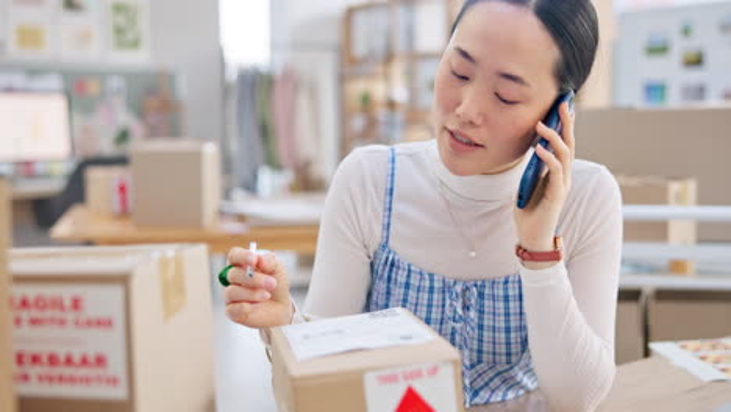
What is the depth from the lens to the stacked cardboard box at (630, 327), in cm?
167.0
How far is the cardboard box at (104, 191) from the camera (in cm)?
358.6
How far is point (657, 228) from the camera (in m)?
1.946
